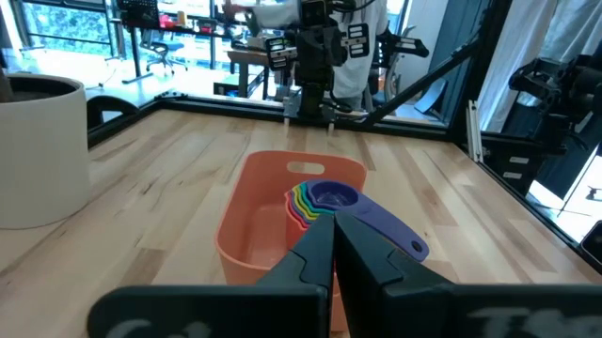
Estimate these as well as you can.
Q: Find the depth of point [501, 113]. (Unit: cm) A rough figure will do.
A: 257 cm
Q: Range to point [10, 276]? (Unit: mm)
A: 269 mm
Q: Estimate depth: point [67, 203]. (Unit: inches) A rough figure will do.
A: 14 in
